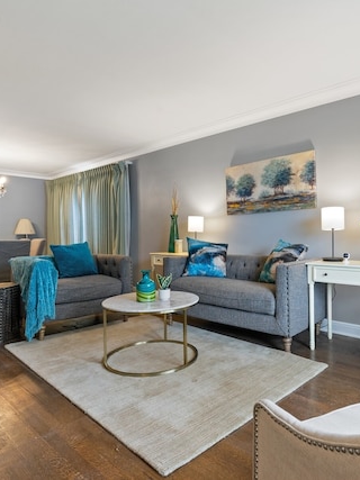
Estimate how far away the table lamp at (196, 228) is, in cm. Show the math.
Edges: (195, 215), (195, 238)
Real size ≈ 29.8 cm
Size in the image = 238 - 215 = 23 px
Focal length ≈ 330 px
Depth = focal length * real size / size in the image = 330 * 29.8 / 23 = 427.6 cm
